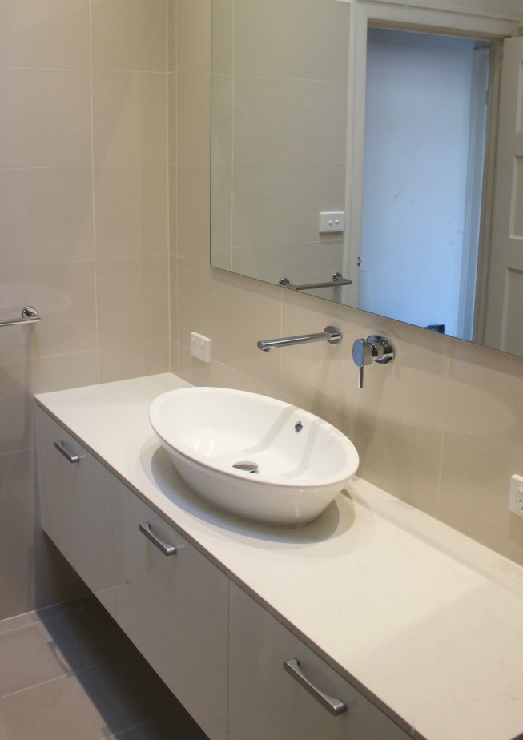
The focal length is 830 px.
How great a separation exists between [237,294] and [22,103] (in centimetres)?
81

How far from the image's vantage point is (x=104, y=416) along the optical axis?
241 cm

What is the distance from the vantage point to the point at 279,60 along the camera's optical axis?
82.5 inches

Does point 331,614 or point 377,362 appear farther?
point 377,362

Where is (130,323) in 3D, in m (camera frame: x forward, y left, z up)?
(2.70, 0.42, 0.15)

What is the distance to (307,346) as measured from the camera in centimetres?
212

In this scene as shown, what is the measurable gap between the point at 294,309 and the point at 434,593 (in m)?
0.87

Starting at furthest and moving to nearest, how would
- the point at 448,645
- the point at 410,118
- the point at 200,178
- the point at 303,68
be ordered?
the point at 200,178 > the point at 303,68 > the point at 410,118 > the point at 448,645

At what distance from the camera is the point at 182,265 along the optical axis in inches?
104

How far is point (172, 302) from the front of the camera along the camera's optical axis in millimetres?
2746

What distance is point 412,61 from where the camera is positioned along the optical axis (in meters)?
1.67

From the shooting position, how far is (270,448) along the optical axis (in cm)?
210

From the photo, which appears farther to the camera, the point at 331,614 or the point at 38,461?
the point at 38,461

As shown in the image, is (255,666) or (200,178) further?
(200,178)

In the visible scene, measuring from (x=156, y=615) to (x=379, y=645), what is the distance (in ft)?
2.41

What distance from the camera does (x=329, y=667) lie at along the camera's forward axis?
135cm

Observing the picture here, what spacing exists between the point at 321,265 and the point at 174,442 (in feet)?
1.88

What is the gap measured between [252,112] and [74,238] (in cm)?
69

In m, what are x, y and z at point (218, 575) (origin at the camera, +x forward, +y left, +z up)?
(1.64, 0.09, -0.40)

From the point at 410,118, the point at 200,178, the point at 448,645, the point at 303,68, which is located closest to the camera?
the point at 448,645

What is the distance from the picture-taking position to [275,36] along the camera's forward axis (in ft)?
6.90

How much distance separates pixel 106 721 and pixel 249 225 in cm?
143

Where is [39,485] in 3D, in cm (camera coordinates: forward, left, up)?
(265, 71, -37)
